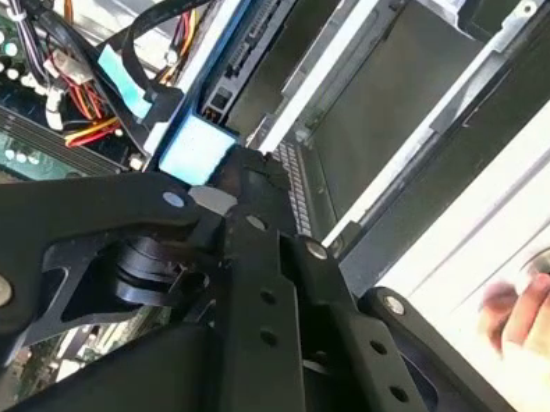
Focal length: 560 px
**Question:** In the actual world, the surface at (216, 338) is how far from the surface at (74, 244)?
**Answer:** 2.8 cm

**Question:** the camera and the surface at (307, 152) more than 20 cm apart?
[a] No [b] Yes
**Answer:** [b] Yes

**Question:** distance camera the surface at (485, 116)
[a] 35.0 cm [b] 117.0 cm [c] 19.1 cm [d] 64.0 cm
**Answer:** [c] 19.1 cm

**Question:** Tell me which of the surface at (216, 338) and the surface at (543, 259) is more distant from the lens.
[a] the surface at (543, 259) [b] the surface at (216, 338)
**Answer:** [a] the surface at (543, 259)

